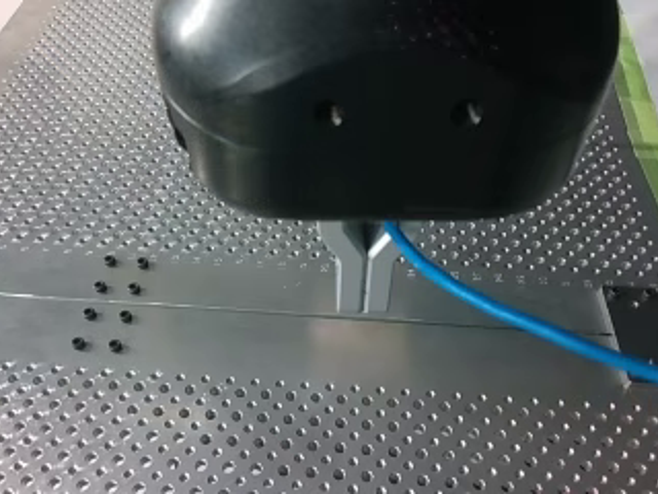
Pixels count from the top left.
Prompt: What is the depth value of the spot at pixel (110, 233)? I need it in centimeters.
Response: Maybe 59.6 cm.

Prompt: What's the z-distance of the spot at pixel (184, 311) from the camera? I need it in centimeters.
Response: About 53.7 cm.

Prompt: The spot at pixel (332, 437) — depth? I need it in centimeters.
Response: It's 46.4 cm away.

